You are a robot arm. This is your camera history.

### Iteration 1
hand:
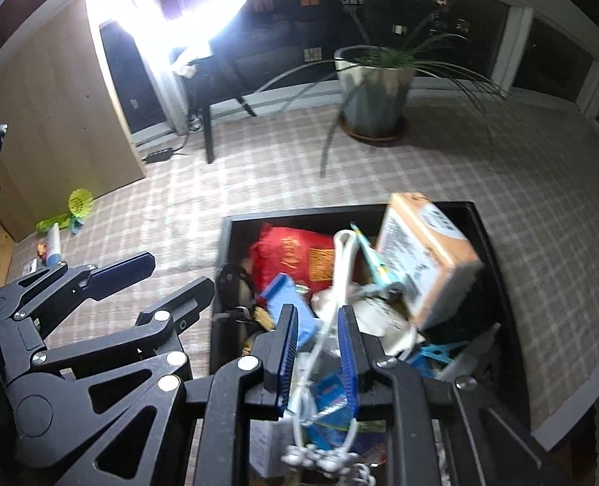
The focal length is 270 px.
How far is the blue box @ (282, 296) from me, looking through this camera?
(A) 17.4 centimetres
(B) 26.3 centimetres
B


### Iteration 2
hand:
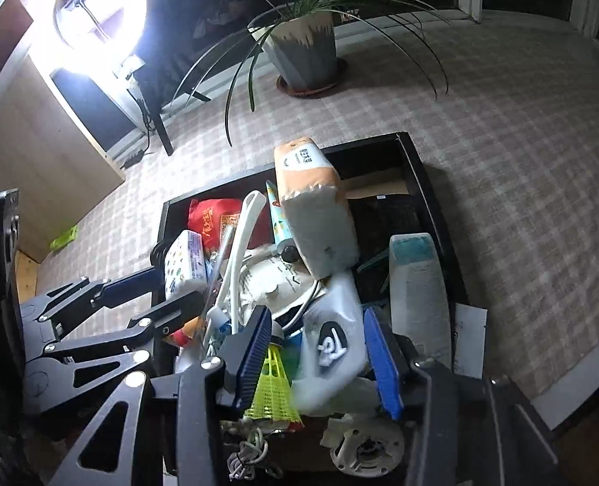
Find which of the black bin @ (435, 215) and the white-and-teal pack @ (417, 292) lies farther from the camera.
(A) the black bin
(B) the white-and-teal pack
A

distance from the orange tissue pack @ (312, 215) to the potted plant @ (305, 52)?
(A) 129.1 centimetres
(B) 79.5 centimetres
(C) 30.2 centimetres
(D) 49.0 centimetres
C

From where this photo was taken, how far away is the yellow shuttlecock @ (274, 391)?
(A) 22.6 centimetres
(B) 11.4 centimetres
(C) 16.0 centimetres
C

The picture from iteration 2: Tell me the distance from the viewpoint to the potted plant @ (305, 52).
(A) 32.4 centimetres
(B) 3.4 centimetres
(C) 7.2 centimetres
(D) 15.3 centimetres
A

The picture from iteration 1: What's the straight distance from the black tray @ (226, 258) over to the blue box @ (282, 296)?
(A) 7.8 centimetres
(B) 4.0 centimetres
A

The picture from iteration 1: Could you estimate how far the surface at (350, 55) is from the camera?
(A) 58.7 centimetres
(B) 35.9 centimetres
B

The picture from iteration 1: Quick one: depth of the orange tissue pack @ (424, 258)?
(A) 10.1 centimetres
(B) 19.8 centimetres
B

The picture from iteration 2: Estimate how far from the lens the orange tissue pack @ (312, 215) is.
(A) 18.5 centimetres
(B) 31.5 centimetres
A

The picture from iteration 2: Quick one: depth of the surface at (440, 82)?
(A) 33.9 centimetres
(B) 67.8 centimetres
A

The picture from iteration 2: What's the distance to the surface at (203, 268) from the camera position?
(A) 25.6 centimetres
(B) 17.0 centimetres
A

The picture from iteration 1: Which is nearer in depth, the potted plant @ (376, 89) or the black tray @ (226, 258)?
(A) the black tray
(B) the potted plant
A

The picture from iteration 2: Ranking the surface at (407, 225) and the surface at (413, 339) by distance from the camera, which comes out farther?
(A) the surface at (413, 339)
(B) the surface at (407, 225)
B

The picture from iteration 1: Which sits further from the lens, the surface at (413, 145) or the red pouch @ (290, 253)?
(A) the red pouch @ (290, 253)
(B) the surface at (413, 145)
B

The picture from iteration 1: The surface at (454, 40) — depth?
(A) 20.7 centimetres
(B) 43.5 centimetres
B

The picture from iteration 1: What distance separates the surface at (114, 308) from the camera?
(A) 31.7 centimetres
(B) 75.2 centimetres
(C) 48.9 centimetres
A

